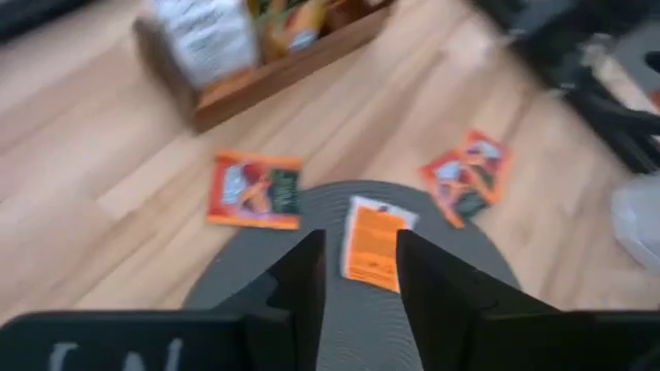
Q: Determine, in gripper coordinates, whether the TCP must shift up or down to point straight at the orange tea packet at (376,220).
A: down
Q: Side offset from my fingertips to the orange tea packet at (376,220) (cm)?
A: right by 3.2
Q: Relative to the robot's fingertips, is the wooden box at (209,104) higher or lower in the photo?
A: higher
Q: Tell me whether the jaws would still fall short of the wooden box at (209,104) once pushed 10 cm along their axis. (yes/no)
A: yes
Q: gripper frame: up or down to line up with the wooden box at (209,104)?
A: up
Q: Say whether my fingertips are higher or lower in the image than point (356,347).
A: higher
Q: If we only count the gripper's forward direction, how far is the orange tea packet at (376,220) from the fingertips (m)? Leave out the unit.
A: 0.196
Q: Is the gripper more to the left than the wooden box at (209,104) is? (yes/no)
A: no
